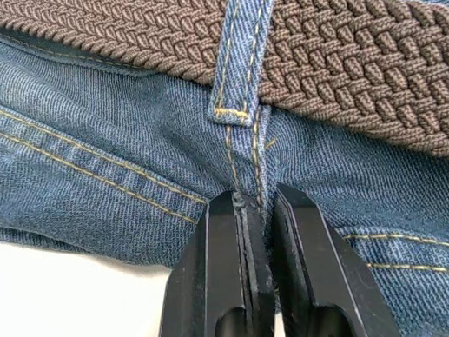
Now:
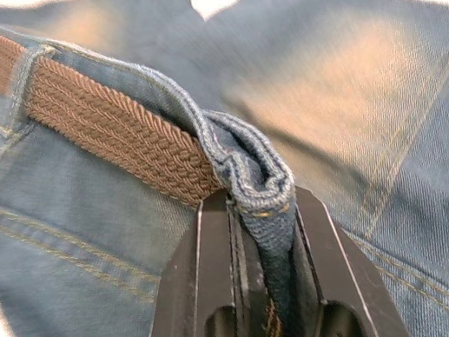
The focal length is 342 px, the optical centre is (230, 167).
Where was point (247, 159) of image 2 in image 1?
moved
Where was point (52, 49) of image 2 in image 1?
out of view
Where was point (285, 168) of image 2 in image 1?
moved
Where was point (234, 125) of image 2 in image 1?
moved
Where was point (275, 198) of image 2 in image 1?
moved
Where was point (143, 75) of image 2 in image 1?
out of view
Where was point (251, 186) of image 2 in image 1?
moved
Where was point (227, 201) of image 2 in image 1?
on the gripper
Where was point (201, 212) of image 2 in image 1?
on the gripper
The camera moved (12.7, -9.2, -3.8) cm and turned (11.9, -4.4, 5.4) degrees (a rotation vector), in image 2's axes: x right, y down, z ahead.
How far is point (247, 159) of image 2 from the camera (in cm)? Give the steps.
Match in image 1: it moved, so can't triangulate
Depth ≈ 7.9 cm
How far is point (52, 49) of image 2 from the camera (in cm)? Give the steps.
Match in image 1: out of view, so can't triangulate
Depth ≈ 12.7 cm
